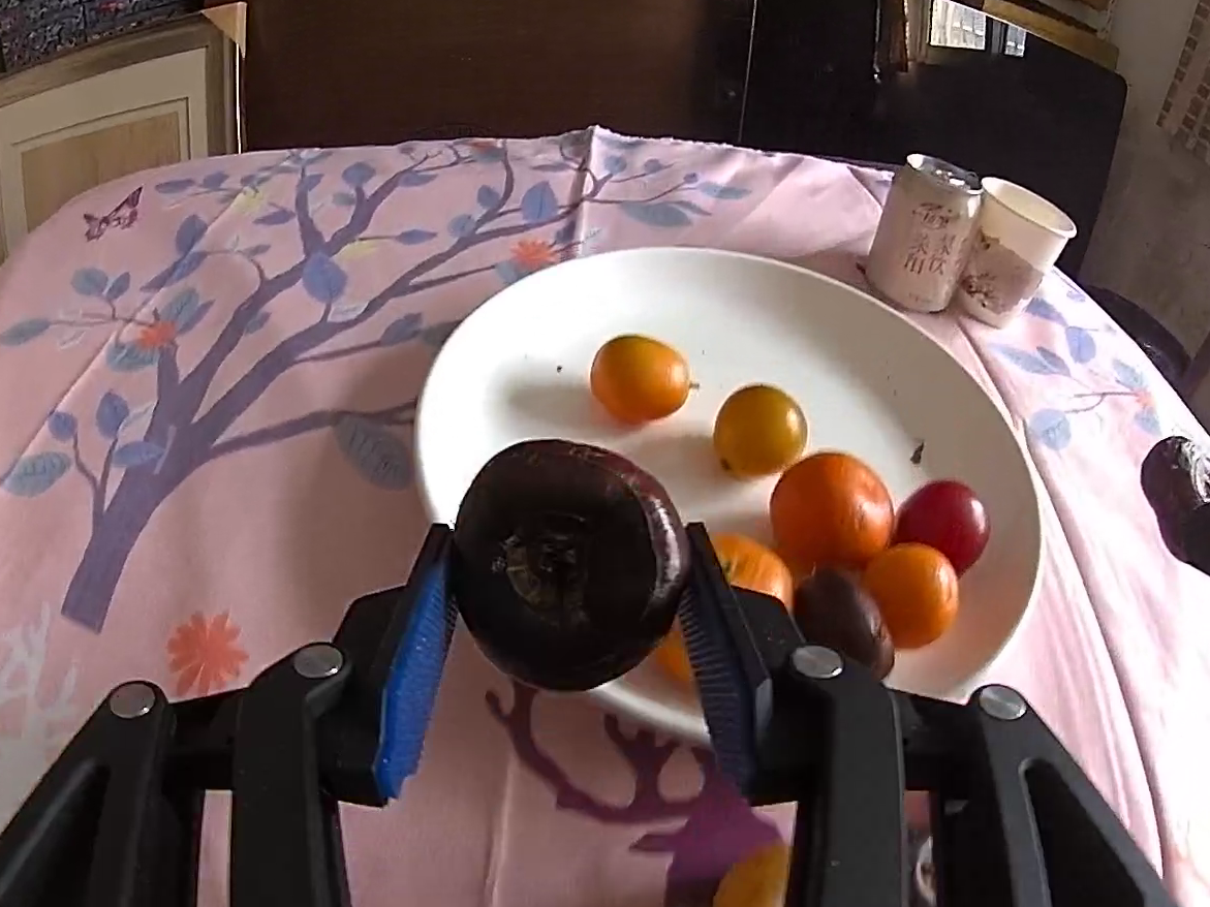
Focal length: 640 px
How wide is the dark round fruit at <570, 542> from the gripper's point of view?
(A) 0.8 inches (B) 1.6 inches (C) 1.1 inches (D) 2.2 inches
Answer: (B) 1.6 inches
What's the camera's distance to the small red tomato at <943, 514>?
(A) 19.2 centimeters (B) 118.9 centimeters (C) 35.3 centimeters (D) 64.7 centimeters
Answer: (A) 19.2 centimeters
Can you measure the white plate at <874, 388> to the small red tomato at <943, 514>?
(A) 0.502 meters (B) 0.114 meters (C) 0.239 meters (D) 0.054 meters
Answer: (B) 0.114 meters
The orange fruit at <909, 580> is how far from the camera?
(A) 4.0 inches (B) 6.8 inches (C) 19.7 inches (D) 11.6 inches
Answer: (B) 6.8 inches
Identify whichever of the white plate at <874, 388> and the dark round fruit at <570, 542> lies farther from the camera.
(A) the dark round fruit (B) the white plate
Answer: (B) the white plate
